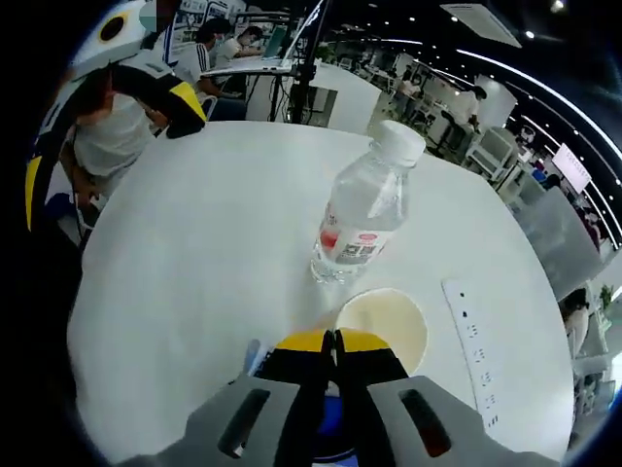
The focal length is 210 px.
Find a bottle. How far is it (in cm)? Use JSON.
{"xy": [367, 204], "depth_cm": 14.7}
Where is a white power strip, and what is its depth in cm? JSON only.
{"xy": [476, 345], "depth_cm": 23.0}
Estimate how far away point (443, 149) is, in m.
3.201
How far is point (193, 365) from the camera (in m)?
0.145
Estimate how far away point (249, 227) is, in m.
0.263
